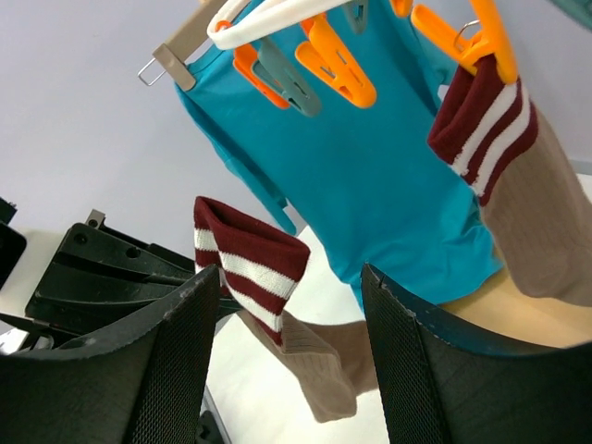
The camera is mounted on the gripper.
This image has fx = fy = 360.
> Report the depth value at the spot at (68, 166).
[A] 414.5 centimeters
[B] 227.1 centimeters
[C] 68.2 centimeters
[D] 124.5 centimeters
[C]
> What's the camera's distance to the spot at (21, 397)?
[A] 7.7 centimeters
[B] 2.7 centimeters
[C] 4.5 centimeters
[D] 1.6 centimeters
[C]
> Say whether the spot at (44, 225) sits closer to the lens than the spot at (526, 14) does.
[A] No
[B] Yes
[A]
